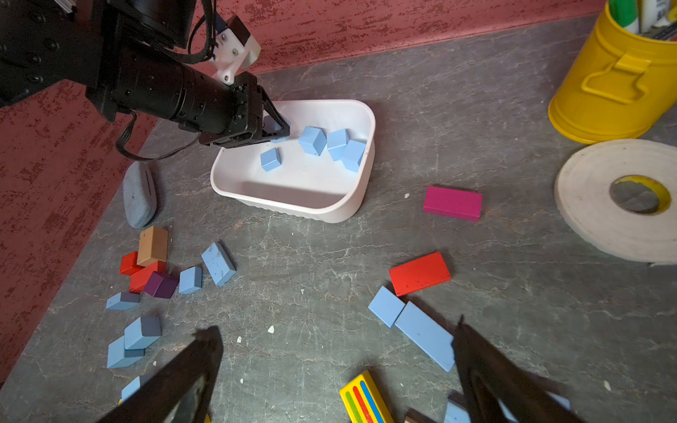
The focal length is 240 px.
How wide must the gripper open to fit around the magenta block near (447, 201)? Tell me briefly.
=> Maybe 32 millimeters.
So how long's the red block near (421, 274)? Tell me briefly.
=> Roughly 60 millimeters.
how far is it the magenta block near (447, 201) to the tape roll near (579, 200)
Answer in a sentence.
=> The distance is about 124 millimeters.
